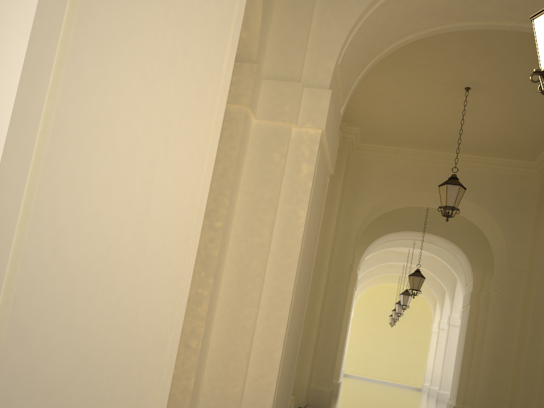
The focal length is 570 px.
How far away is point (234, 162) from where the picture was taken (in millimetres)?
5595

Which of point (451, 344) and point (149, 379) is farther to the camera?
point (451, 344)

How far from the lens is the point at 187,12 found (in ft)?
7.13

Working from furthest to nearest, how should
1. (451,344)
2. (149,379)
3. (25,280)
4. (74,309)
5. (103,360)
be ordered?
(451,344) → (149,379) → (103,360) → (74,309) → (25,280)

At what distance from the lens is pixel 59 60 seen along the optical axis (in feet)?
4.78

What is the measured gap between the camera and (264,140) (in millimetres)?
5926

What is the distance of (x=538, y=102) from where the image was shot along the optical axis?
11.0m

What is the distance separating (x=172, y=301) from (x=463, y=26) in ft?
20.7

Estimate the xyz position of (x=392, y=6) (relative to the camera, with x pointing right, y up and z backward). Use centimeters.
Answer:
(132, 214, -663)

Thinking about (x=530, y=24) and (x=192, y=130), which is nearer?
(x=192, y=130)

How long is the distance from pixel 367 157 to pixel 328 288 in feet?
11.4

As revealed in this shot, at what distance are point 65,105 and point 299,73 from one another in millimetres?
4777

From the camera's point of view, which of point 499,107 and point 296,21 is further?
point 499,107

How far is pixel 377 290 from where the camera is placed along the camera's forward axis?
39856 mm

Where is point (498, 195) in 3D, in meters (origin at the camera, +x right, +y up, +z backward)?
(5.40, 0.19, -13.88)

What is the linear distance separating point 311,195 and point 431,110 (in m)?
7.04

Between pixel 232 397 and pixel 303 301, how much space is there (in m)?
1.56

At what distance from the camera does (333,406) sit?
1411 cm

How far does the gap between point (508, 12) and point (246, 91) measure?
11.4ft

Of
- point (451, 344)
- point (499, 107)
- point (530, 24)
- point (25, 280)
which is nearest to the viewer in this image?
point (25, 280)

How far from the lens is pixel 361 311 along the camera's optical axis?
39.6m

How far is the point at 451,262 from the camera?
2310 centimetres

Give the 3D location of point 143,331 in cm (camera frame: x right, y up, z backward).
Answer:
(-48, -48, -209)
